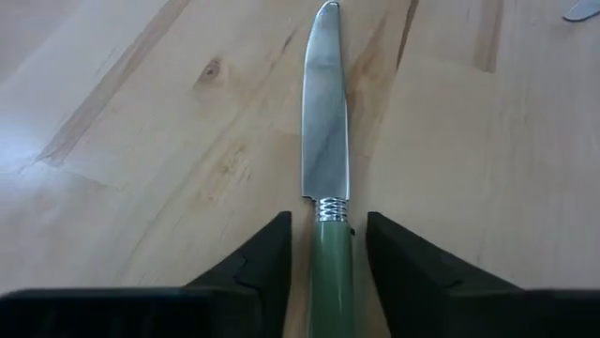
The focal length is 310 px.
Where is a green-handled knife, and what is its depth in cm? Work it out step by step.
Location: (325, 175)
Opposite edges: (302, 170), (348, 169)
Apparent size = √((348 − 302)² + (170 − 169)²) = 46 px
Physical size ≈ 1.8 cm
Depth = focal length × physical size / apparent size = 310 × 1.8 / 46 = 12.1 cm
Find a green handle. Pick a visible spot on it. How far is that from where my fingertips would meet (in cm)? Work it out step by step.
Where the fingertips would meet: at (330, 225), depth ≈ 11.0 cm
Green handle: at (332, 294), depth ≈ 9.3 cm
Forward = object depth − fingertip depth = 9.3 − 11.0 = -1.7 cm
Right of the fingertips ≈ -0.1 cm
Down from the fingertips ≈ 1.8 cm
Straight-line distance = √(forward² + right² + down²) = √((-1.7)² + (-0.1)² + 1.8²) = 2.5 cm
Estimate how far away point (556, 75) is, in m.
0.139
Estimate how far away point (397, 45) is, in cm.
14.8
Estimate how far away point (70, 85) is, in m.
0.142
